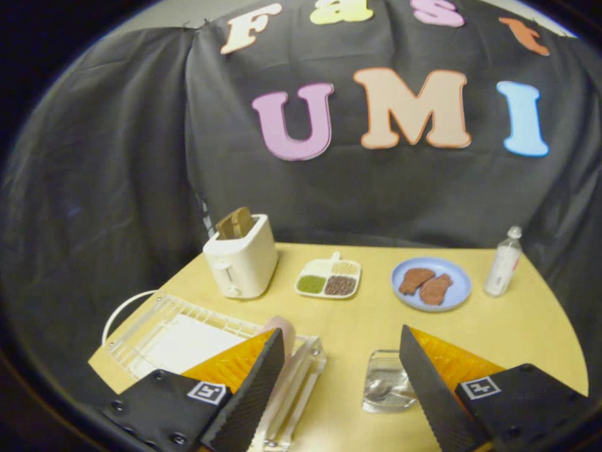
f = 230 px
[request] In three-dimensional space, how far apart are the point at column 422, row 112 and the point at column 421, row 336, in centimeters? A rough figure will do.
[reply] 73cm
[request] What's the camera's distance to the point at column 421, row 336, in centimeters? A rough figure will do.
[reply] 11cm
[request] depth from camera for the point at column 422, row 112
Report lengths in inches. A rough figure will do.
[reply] 23in
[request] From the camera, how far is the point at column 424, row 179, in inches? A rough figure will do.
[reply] 26in
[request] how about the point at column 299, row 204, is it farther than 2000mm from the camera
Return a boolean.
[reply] false
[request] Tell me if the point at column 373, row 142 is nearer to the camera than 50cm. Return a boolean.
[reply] false
